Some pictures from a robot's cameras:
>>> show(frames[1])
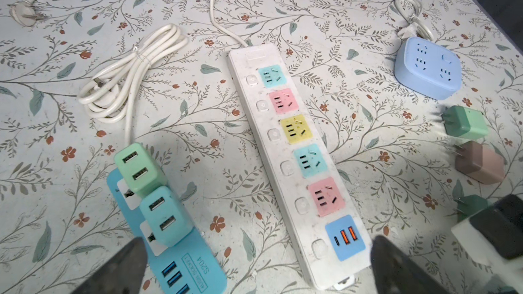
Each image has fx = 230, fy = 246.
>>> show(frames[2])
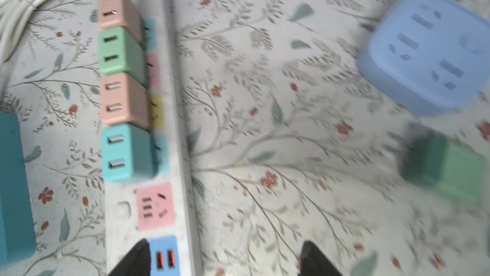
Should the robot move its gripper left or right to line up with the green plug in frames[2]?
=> right
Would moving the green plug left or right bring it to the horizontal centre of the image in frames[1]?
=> left
